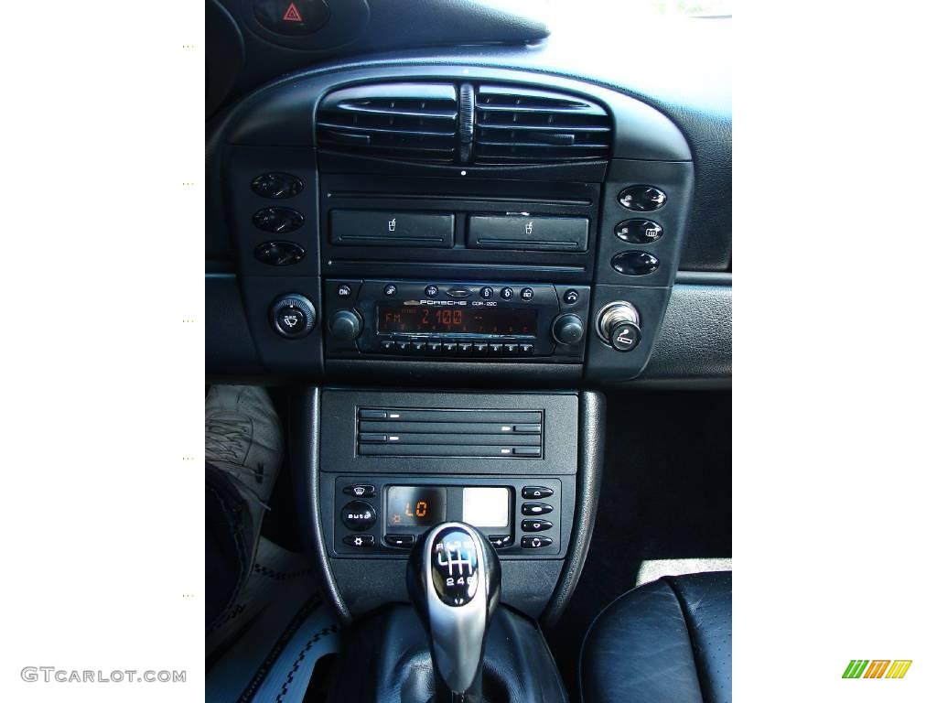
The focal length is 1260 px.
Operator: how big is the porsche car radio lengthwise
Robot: 18.7 cm
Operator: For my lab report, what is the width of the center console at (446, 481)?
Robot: 22.6 cm
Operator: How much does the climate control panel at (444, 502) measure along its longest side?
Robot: 17.2 cm
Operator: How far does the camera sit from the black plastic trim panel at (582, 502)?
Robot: 97.9 cm
